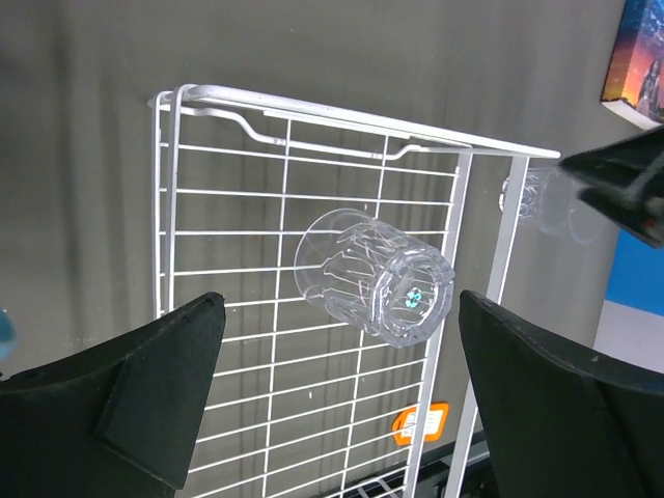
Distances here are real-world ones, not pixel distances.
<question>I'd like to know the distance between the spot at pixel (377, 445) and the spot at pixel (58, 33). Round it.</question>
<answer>46 centimeters.</answer>
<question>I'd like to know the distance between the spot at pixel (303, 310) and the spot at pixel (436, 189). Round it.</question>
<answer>18 centimeters.</answer>
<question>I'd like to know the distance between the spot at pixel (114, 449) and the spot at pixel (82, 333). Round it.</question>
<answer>23 centimeters.</answer>
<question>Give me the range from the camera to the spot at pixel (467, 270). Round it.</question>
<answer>47 centimeters.</answer>
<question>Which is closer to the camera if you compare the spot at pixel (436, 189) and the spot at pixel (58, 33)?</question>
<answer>The spot at pixel (58, 33).</answer>
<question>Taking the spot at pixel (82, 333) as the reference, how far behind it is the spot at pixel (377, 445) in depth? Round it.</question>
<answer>18 centimeters.</answer>
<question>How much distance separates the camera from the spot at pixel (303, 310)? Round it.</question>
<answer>36 centimeters.</answer>
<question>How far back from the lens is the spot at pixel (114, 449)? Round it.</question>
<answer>8 centimeters.</answer>
